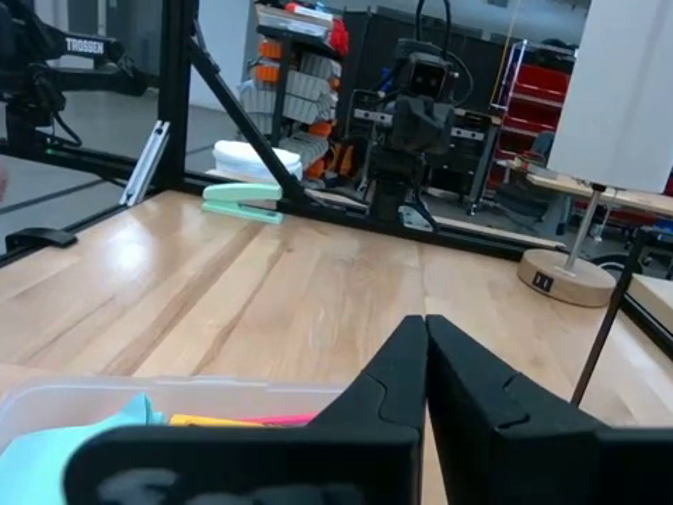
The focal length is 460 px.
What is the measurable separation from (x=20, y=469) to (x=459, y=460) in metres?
0.27

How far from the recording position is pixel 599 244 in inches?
151.40

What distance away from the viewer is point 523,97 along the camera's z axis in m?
3.65

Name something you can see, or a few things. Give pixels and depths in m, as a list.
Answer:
- box (11, 422): 0.278 m

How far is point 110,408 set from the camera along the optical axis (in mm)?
288

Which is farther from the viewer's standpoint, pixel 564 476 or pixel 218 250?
pixel 218 250

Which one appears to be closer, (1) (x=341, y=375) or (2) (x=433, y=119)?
(1) (x=341, y=375)

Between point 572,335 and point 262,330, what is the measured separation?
0.36m

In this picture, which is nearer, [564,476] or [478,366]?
[564,476]

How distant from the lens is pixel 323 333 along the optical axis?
0.44m

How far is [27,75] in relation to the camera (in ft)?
2.37

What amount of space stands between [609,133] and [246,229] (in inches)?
19.40

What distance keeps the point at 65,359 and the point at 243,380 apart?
142mm

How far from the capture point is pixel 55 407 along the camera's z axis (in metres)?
0.29

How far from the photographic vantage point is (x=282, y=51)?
102.36 inches

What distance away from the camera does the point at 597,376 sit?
1.449 feet

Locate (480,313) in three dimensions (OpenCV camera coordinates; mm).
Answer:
(173, 73, 532)

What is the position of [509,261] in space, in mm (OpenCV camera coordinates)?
(287, 15, 730)
